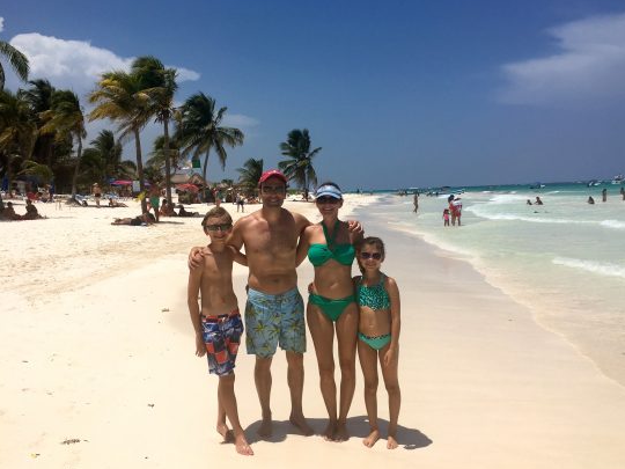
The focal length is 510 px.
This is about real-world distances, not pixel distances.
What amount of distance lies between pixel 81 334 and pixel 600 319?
21.6ft

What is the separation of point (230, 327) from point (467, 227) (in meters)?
21.9

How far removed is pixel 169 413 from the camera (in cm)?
395

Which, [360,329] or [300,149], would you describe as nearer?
[360,329]

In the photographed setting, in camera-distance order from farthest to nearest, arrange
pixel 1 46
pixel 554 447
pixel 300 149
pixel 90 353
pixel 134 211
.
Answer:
pixel 300 149 > pixel 134 211 > pixel 1 46 > pixel 90 353 > pixel 554 447

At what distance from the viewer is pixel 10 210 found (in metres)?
20.8

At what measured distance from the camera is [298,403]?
3.79m

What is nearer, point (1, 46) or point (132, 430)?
point (132, 430)

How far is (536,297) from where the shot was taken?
27.9 ft

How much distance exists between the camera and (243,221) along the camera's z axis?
144 inches

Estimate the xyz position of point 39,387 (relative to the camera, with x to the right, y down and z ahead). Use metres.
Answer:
(-2.28, 1.28, 4.27)

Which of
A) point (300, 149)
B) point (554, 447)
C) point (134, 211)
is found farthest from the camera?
point (300, 149)

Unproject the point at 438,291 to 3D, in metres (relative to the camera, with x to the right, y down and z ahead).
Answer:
(2.20, 0.99, 9.00)

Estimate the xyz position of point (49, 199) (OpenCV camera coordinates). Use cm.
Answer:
(-1897, -250, 3691)

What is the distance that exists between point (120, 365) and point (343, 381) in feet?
7.97

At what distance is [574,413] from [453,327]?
102 inches

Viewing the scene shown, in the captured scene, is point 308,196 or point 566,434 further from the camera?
point 308,196

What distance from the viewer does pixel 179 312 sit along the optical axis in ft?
23.0

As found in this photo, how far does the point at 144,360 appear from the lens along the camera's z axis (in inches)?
200

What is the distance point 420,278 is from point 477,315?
121 inches

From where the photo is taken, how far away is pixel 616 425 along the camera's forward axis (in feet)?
12.5

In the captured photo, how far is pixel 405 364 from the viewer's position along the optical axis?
518 centimetres

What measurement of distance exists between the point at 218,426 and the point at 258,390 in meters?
0.38
